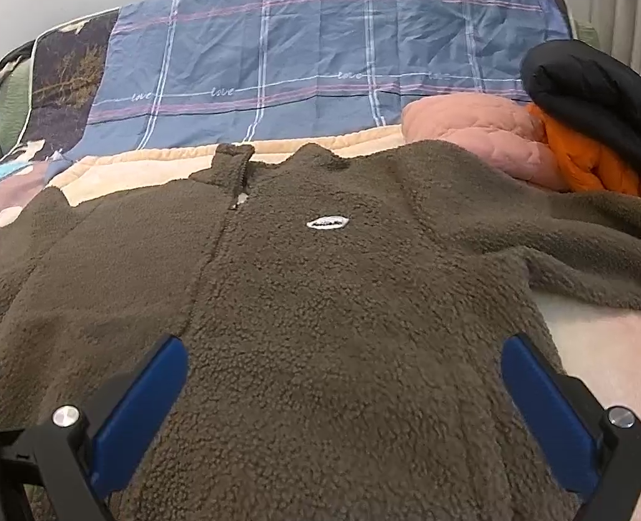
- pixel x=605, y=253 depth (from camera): 25.8 cm
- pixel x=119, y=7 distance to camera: 97.7 cm
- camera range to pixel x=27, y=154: 95.4 cm
